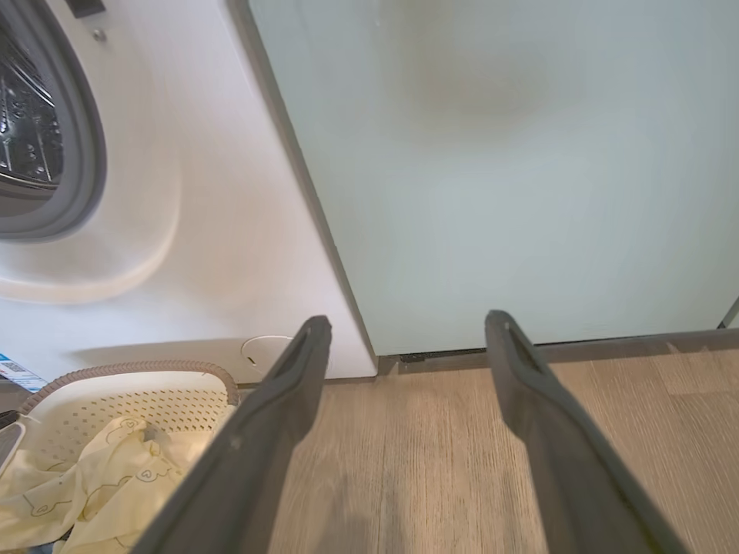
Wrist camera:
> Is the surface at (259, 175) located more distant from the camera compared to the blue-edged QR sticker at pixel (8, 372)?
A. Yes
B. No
B
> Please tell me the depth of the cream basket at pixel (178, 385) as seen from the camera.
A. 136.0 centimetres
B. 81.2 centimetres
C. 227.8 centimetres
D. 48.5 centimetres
D
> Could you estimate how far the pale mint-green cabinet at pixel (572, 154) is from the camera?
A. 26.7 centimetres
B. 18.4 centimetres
A
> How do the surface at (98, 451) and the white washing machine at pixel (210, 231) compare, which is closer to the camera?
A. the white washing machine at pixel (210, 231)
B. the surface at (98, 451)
A
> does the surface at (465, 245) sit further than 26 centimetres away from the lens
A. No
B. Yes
B
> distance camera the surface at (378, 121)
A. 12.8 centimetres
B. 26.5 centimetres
B
